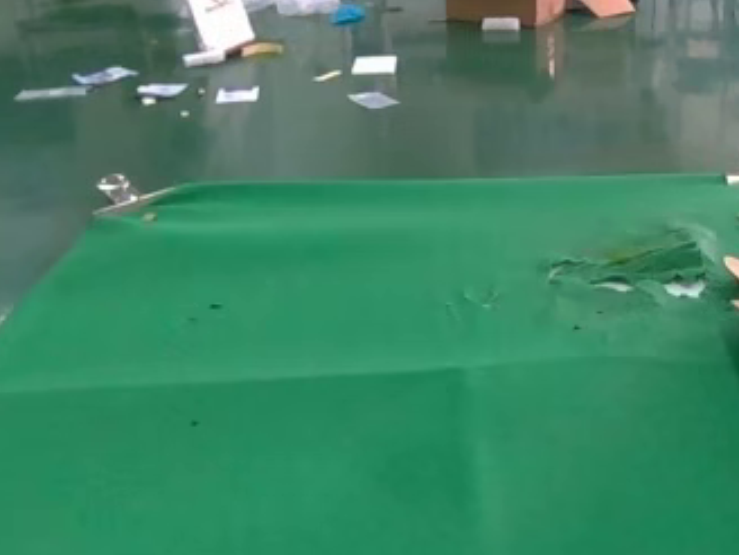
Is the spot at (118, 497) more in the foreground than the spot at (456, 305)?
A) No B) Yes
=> B
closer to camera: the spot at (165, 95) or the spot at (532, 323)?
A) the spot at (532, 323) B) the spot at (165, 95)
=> A
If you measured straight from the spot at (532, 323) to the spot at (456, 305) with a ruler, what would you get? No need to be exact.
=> 6 cm.
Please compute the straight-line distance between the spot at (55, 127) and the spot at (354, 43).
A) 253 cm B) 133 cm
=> B
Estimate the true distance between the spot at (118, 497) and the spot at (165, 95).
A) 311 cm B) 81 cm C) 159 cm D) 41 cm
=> A
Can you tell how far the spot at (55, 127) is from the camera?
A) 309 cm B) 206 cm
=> A
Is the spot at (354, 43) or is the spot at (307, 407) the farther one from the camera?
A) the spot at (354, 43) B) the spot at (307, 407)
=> A
